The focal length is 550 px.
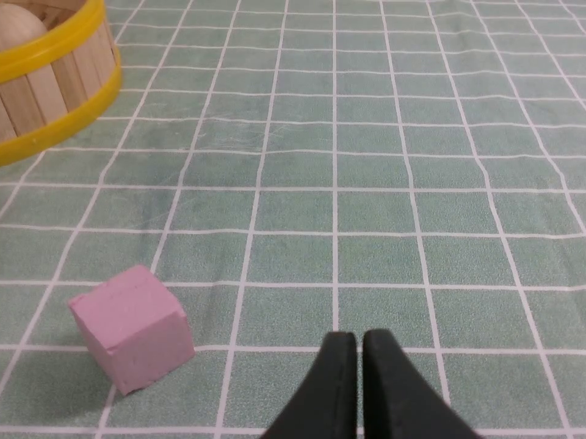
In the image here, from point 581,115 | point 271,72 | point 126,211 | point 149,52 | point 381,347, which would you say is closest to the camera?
point 381,347

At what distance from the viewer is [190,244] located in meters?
0.321

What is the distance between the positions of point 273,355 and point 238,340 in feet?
0.063

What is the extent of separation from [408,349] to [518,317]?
6.2 cm

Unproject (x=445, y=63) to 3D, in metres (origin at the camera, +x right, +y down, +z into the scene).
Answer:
(0.138, -0.142, 0.497)

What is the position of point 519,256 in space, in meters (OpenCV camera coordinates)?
(0.129, 0.021, 0.307)

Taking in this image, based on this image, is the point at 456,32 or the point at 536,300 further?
the point at 456,32

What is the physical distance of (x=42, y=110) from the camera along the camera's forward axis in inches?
15.27

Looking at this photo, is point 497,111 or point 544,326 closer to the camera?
point 544,326

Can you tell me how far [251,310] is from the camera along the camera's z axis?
0.929 ft

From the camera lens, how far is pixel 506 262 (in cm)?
30.4

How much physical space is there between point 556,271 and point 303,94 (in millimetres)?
246

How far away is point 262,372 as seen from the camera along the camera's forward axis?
0.255 m

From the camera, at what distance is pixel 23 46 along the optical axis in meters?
0.363

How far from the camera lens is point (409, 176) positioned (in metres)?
0.367

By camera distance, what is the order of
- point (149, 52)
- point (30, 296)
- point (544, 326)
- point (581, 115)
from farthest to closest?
1. point (149, 52)
2. point (581, 115)
3. point (30, 296)
4. point (544, 326)

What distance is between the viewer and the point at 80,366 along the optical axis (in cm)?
26.2

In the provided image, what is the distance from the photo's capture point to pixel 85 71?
409 mm

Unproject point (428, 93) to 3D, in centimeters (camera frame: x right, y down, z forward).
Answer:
(11.2, -10.5, 45.4)

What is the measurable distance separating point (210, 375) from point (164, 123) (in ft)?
0.747

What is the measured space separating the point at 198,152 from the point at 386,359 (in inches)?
12.32

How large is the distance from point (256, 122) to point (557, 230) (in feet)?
0.736

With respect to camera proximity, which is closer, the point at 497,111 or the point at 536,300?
the point at 536,300
